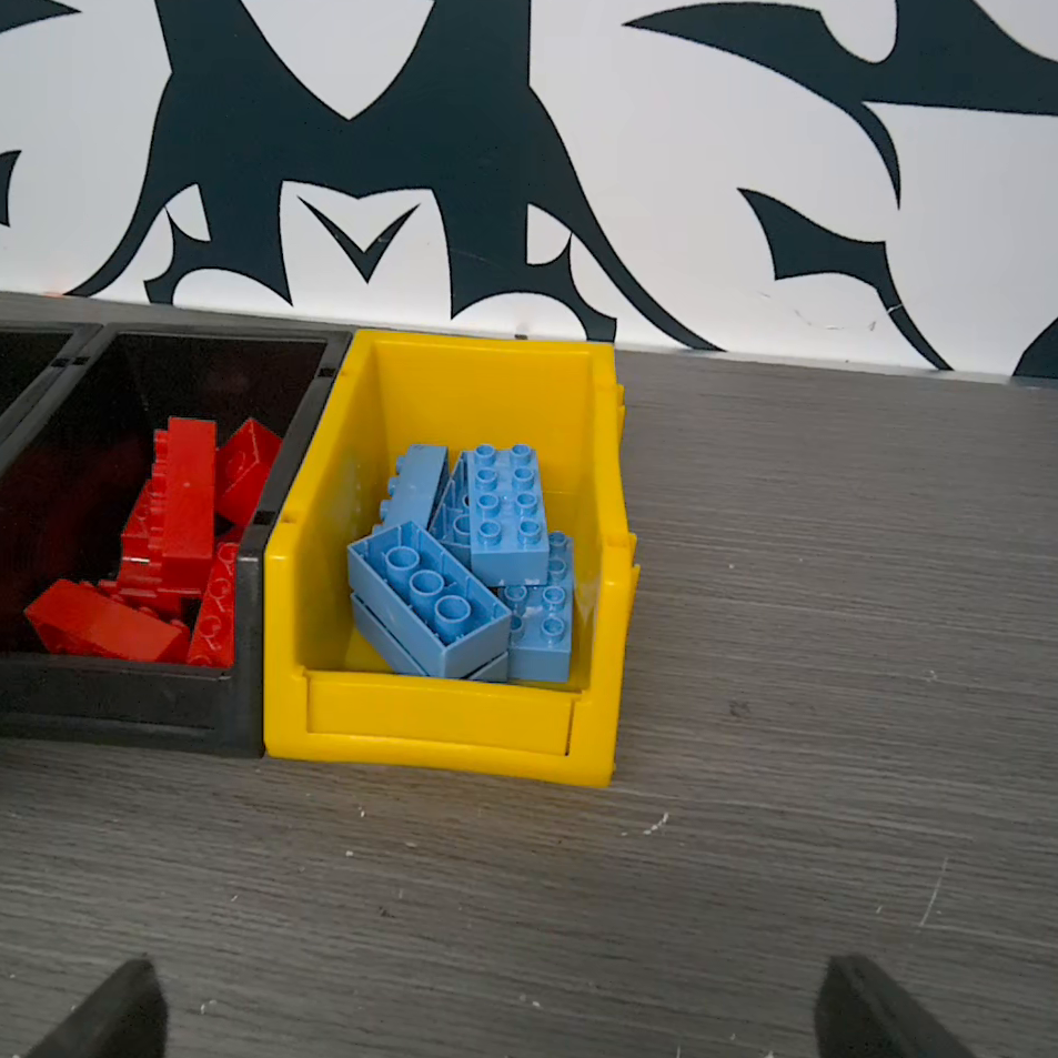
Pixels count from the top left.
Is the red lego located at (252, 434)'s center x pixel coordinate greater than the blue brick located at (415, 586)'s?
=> No.
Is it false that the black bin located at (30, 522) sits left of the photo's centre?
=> No.
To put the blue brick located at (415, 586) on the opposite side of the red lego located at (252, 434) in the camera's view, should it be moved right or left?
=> Left.
